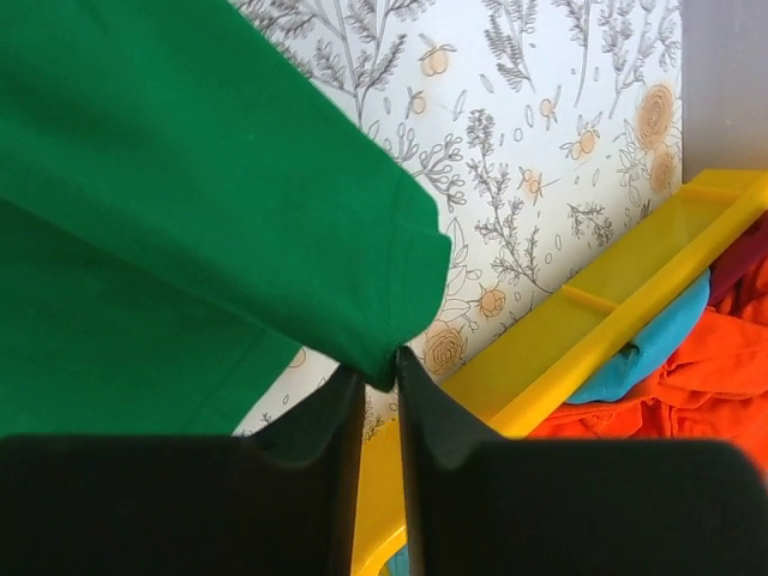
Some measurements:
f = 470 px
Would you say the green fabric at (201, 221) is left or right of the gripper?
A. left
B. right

A

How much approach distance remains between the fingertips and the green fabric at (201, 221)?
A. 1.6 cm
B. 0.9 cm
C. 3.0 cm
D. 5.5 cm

C

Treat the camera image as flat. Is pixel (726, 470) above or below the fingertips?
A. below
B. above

A

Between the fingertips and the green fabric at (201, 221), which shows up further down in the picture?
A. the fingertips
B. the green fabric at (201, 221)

A

